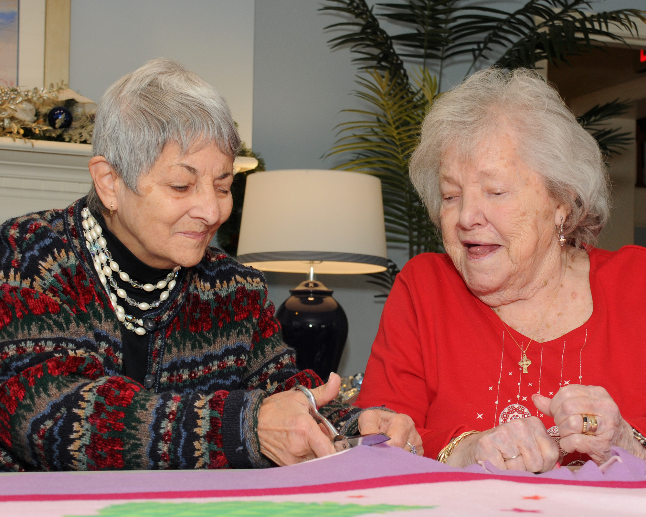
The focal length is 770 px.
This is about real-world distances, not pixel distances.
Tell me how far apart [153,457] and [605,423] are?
2.20 feet

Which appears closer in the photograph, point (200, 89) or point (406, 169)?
point (200, 89)

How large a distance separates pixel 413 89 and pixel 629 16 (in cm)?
135

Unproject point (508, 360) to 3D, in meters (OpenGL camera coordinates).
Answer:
(0.39, -0.21, -1.58)

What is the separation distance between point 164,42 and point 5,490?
3.30 meters

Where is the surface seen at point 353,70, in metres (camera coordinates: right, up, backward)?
(0.16, 0.98, -4.03)

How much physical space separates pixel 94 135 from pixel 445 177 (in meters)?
0.71

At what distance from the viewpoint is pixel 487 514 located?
643mm

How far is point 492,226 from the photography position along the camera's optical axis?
1570 millimetres

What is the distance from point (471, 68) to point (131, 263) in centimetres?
311

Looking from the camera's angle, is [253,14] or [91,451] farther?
[253,14]

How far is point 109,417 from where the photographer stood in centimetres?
109

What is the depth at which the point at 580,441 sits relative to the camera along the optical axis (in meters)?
1.14

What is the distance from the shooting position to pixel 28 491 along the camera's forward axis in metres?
0.76

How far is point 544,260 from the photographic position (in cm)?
166

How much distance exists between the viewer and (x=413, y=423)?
51.1 inches

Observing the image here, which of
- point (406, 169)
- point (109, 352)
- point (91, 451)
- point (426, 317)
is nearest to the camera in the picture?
point (91, 451)

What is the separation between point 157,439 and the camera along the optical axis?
1.09m

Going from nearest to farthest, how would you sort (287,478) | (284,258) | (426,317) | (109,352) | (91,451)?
(287,478) < (91,451) < (109,352) < (426,317) < (284,258)

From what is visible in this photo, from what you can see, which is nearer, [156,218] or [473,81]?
[156,218]

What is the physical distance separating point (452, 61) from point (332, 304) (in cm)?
174

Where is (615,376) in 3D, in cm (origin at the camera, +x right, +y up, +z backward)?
(59, -24, -152)

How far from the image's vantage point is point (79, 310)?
131 centimetres
